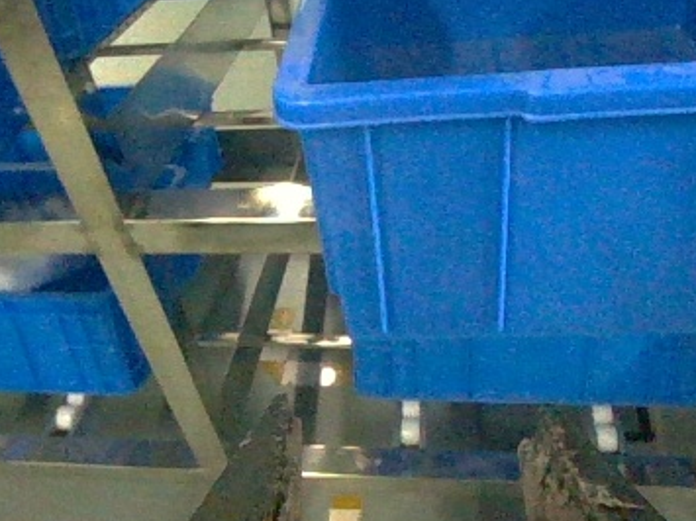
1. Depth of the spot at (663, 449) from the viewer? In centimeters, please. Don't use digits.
One hundred eleven centimetres
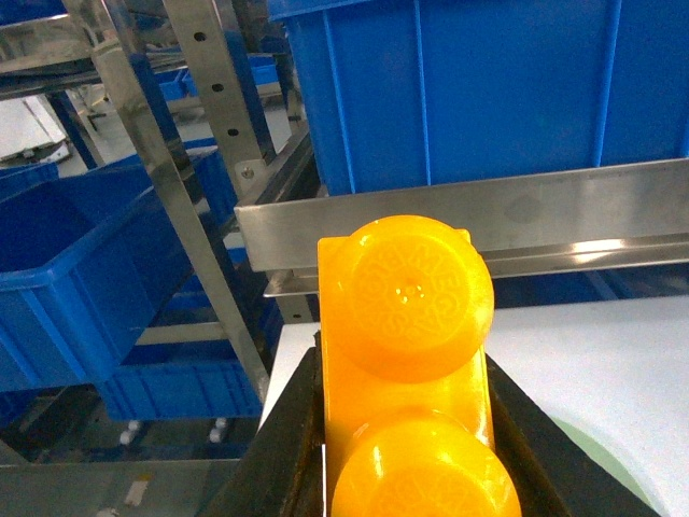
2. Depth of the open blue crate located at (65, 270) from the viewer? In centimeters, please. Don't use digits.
Forty-nine centimetres
